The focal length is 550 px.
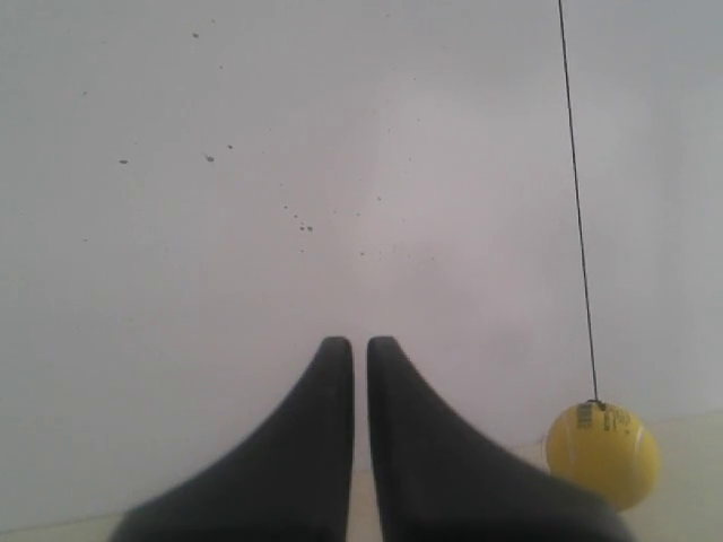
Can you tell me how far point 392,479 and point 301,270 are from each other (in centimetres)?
56.3

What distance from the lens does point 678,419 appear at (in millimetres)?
768

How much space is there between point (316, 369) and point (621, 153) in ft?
2.32

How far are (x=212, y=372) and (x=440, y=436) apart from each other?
0.58 m

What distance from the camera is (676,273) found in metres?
0.73

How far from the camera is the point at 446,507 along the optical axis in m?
0.05

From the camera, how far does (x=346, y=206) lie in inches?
24.78

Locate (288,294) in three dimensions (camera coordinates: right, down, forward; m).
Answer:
(-0.079, 0.054, 0.623)

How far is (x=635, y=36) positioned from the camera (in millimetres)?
695

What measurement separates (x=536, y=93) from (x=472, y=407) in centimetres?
39.6

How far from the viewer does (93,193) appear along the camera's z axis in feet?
1.88

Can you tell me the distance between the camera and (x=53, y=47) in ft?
1.84

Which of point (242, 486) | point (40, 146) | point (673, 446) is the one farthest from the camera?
point (673, 446)

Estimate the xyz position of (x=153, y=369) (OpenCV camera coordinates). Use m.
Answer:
(-0.221, 0.133, 0.600)

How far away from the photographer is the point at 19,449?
582 mm

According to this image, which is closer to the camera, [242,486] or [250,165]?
[242,486]

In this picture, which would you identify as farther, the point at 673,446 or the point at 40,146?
the point at 673,446

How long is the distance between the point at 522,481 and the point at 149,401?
611 millimetres

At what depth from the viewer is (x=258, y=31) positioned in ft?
1.98

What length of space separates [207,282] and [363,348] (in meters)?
0.52

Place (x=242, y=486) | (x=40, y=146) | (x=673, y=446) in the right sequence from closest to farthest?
(x=242, y=486) → (x=40, y=146) → (x=673, y=446)

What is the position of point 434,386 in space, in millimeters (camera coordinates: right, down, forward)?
(93, 174, 688)
